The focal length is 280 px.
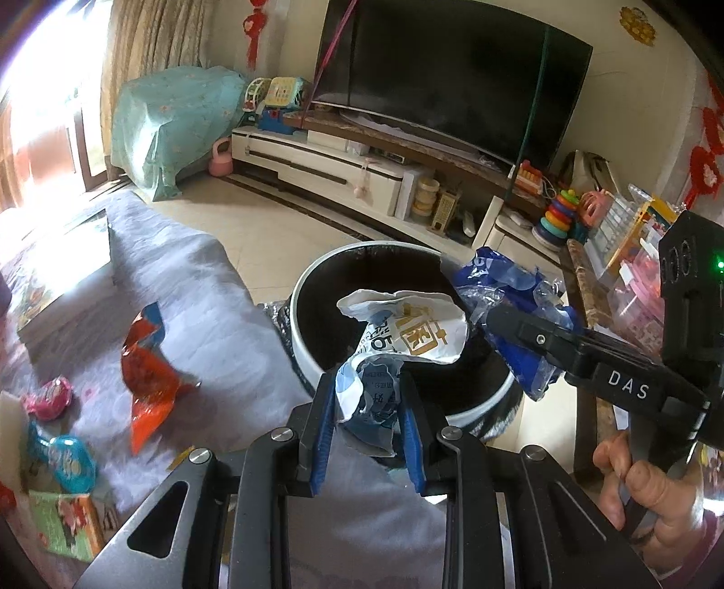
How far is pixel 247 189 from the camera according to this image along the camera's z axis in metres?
1.31

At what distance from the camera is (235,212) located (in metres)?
1.16

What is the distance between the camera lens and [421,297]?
124 millimetres

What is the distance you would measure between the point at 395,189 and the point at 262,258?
0.55 m

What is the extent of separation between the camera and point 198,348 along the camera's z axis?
187mm

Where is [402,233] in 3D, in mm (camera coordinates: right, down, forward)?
(151, -305, 1107)

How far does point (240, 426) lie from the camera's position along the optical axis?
0.512ft

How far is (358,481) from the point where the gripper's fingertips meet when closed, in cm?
8.4

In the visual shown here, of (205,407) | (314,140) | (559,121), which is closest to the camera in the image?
(205,407)

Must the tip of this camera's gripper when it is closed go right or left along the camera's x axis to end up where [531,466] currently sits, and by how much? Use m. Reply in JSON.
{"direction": "right", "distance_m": 0.046}

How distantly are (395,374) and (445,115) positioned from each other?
1.12 m

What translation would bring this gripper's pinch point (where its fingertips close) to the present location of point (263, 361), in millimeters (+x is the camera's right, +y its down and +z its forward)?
(-77, 5, 71)

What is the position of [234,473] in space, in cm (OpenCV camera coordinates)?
(-3.7, 4.6, 6.2)

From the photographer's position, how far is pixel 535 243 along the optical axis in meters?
0.83

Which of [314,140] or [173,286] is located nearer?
[173,286]

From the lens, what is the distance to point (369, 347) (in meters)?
0.12

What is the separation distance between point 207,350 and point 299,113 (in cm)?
130.9

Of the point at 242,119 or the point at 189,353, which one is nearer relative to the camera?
the point at 189,353

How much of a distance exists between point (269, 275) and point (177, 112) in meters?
1.12

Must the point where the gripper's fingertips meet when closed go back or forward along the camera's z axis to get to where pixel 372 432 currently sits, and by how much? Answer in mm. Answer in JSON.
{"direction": "back", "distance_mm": 23}

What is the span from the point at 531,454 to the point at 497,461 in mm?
10

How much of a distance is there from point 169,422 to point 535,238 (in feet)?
3.47

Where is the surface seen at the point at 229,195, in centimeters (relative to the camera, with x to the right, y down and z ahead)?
(-70.9, -58.4, 125.3)

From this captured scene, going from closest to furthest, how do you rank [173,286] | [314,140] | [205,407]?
[205,407]
[173,286]
[314,140]

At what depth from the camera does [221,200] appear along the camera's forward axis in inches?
48.09

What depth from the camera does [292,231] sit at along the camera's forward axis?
111.2cm

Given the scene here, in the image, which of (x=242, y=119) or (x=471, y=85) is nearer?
(x=471, y=85)
